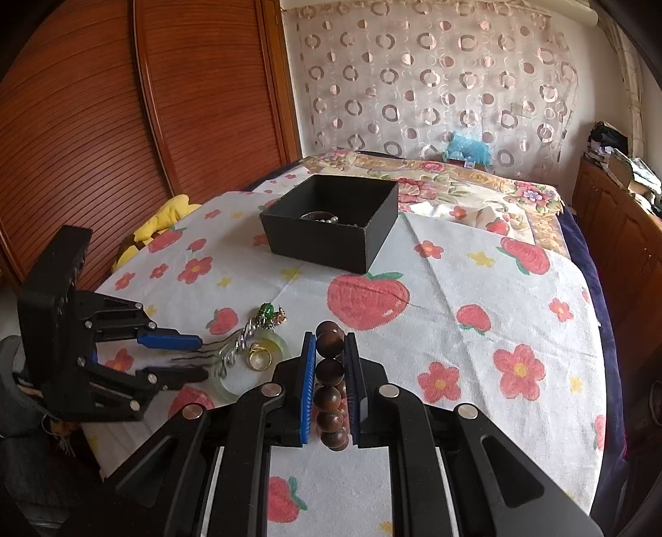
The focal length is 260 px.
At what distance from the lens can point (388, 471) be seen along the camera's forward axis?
0.398 feet

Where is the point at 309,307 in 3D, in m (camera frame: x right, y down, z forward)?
(-0.020, 0.037, 0.239)

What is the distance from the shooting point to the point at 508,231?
1.909 ft

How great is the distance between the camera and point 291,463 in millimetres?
131

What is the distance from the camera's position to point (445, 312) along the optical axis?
0.214 meters

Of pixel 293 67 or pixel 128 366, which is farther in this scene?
pixel 293 67

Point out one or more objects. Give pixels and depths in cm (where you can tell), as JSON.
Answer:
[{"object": "black open box", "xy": [318, 243], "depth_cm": 26.6}, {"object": "gold ring", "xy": [258, 360]}, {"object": "dark bead bracelet", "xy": [329, 374]}, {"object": "yellow soft toy", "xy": [165, 214], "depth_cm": 60.0}]

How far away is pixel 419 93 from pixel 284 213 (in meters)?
1.903

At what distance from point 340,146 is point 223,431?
2370mm

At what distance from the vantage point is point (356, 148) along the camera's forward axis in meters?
2.078

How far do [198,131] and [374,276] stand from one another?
39.63 inches

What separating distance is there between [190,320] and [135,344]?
81mm

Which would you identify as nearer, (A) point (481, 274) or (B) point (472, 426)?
(B) point (472, 426)

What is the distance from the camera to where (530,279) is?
0.227 meters

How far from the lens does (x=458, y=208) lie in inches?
33.77

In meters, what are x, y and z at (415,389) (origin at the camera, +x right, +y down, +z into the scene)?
(0.062, 0.088, 0.165)

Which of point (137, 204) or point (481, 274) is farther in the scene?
point (137, 204)

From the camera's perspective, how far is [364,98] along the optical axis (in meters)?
1.747
